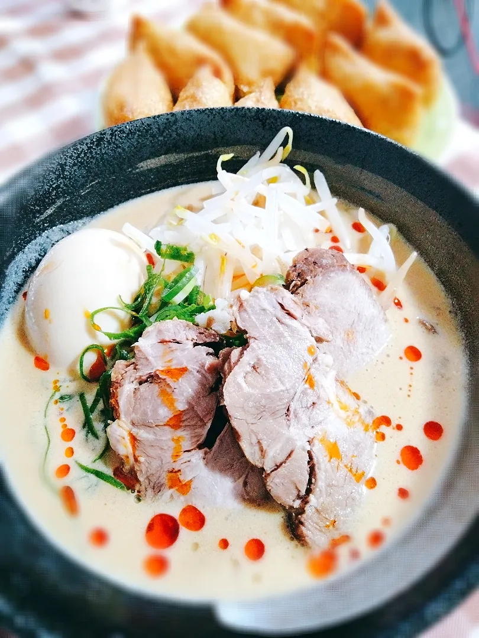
Operator: Exceeds 2.2 cm in width: the sliced pork chashu at pixel (297, 415)? True or false?
Robot: True
Operator: Could a parallel gripper set to 7 cm close around the soft-boiled egg half? True or false?
Robot: True
Operator: What's the distance between the crispy pastry wrapper at pixel (375, 91) and the pork slice with fat at pixel (340, 307)? In cm, please. No need to be exact.
Robot: 14 cm
